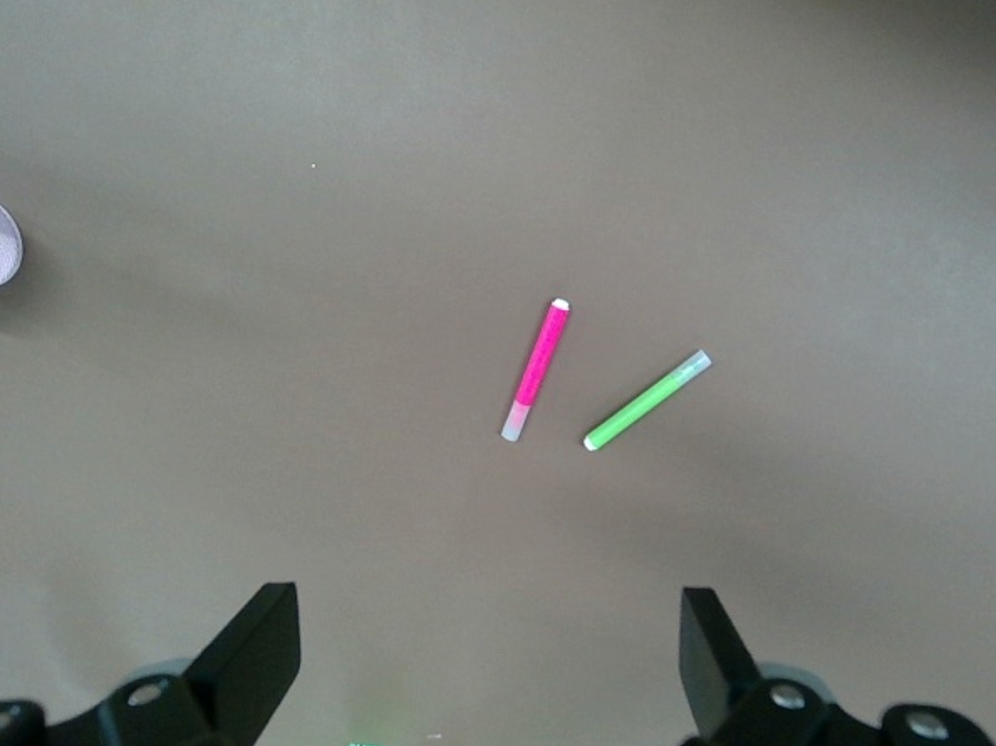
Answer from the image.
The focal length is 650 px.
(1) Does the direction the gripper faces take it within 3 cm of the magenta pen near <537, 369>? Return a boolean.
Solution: True
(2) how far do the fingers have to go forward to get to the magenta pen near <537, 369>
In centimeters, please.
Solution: The magenta pen near <537, 369>: 40.3 cm.
